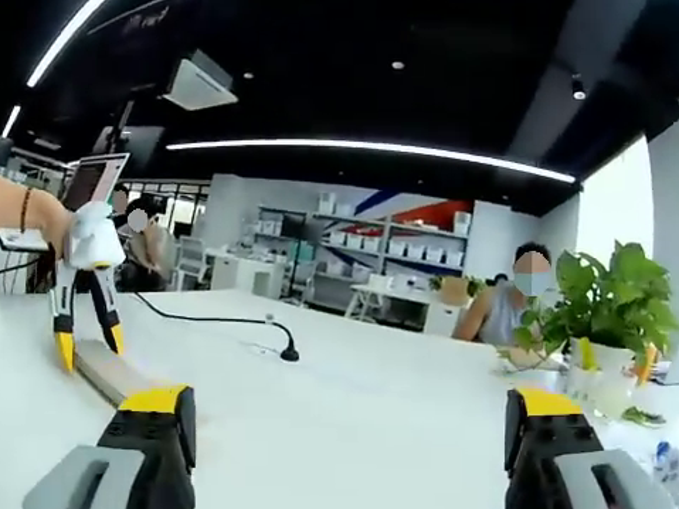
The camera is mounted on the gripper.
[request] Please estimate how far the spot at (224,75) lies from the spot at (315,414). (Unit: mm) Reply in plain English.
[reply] The segment joining the spot at (224,75) and the spot at (315,414) has a length of 3300 millimetres.
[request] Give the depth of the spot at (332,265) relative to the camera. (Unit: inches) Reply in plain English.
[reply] Seen from the camera, the spot at (332,265) lies at a depth of 201.1 inches.
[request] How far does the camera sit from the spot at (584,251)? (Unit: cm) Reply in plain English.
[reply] The estimated depth of the spot at (584,251) from the camera is 266.7 centimetres.
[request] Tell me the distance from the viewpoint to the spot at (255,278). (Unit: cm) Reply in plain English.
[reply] The spot at (255,278) appears at a camera distance of 366.7 centimetres.
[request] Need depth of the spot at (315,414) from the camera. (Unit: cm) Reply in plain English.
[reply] Looking through the camera, the spot at (315,414) is about 34.4 centimetres away.
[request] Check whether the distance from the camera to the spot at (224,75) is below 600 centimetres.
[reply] yes
